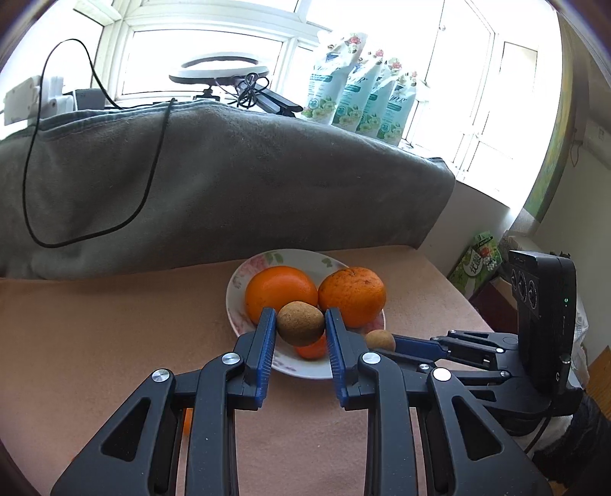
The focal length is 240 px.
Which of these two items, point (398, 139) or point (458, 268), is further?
point (458, 268)

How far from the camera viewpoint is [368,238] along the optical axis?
0.388 metres

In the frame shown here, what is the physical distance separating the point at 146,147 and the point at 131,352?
19.3 cm

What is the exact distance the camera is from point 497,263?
57.0 centimetres

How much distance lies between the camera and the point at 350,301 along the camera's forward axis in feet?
0.722

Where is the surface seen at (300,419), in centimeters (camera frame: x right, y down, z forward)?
(-0.1, 14.6, 16.9)

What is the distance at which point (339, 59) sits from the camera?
12.95 inches

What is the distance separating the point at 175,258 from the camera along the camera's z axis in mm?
237

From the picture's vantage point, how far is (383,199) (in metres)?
0.337

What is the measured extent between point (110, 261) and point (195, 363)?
142 mm

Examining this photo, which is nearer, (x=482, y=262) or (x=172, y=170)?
(x=172, y=170)

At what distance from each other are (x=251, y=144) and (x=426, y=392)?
22.5cm

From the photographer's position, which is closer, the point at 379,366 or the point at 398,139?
the point at 379,366

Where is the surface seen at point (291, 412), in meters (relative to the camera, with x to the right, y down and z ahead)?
(-0.009, 0.140, 0.173)

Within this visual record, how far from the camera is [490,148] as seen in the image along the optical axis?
52.67 inches

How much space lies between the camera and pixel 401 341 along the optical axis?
176 millimetres

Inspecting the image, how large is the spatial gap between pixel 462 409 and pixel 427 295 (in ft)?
1.135

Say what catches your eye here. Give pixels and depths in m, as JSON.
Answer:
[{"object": "pouches", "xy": [357, 88], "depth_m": 0.382}]
